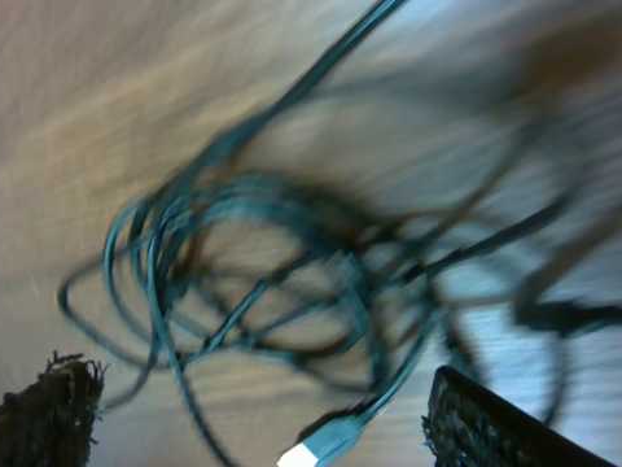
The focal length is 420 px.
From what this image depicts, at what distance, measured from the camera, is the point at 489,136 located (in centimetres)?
13.5

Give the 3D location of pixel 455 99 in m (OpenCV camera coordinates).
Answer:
(0.044, -0.041, 0.133)

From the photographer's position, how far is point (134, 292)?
239mm

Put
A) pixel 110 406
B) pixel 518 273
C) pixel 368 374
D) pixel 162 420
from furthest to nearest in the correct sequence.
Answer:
pixel 110 406
pixel 162 420
pixel 368 374
pixel 518 273

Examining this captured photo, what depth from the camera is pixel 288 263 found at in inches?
7.38

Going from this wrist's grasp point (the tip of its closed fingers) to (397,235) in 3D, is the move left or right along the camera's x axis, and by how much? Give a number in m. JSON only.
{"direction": "right", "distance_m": 0.042}

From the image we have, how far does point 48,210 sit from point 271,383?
164 millimetres

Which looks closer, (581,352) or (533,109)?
(533,109)

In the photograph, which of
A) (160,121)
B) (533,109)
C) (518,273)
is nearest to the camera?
(533,109)

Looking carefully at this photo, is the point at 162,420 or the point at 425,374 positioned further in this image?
the point at 162,420

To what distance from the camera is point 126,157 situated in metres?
0.192

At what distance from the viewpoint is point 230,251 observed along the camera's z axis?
0.644 ft

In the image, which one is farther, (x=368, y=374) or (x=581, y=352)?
(x=368, y=374)

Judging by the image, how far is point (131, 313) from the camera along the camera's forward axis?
0.822 ft

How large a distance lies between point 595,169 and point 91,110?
0.197 metres

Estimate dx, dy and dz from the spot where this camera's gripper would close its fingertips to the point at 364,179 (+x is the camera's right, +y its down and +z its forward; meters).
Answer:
(0.029, -0.054, 0.062)

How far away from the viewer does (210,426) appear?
0.277 m

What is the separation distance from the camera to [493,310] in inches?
6.43

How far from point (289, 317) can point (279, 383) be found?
0.163 feet

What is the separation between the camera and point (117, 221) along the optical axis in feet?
0.707

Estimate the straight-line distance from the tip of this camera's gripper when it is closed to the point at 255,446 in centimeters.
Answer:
20.4

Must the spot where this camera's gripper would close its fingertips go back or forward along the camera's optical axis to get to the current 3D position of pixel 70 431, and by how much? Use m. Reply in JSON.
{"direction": "back", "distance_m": 0.018}

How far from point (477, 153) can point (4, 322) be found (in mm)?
373

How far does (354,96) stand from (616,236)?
0.299 ft

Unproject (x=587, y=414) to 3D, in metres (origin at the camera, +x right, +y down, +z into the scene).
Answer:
(0.104, 0.069, 0.170)

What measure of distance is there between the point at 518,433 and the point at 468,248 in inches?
3.69

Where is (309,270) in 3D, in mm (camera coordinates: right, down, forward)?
(-1, 16, 185)
